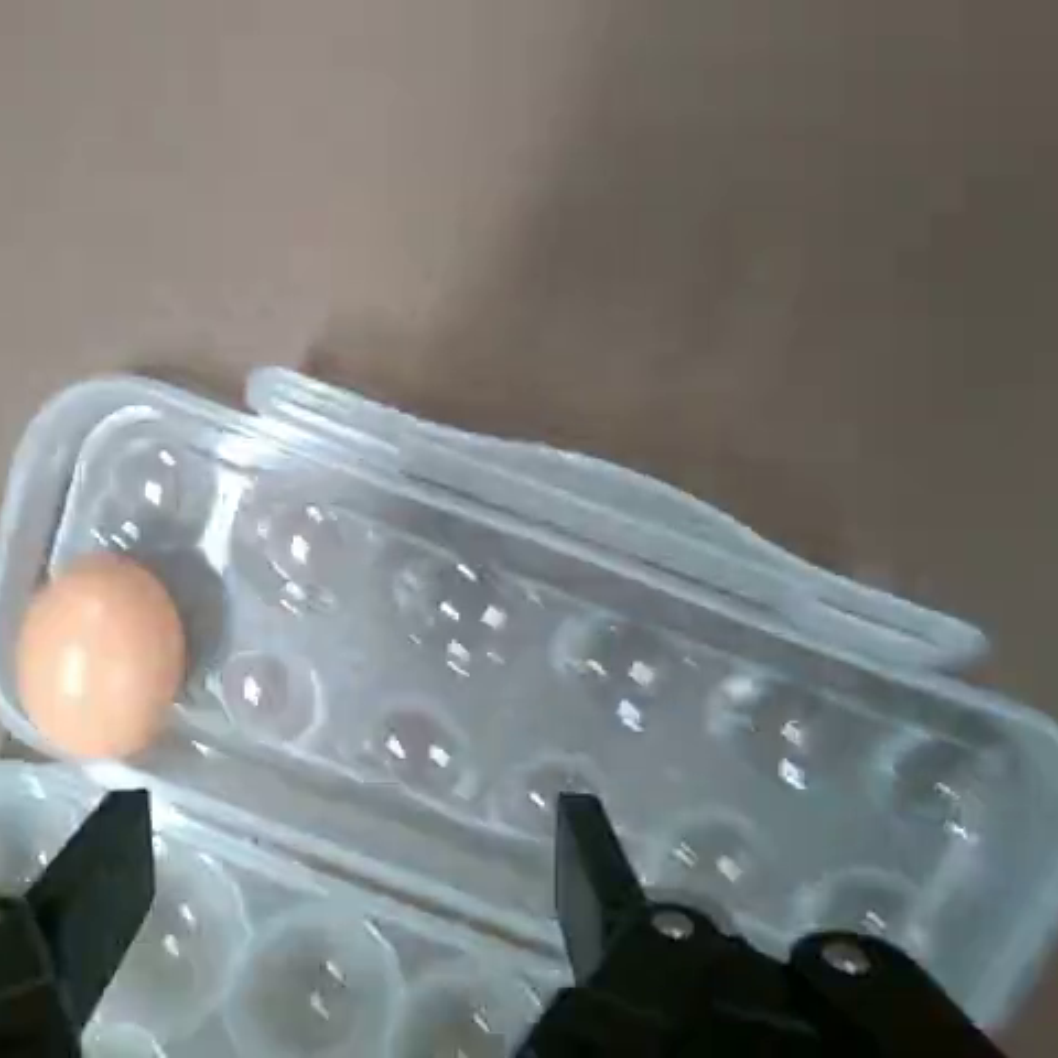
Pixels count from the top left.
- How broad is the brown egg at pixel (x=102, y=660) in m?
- 0.041 m
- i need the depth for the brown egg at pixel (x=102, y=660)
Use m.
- 0.215 m
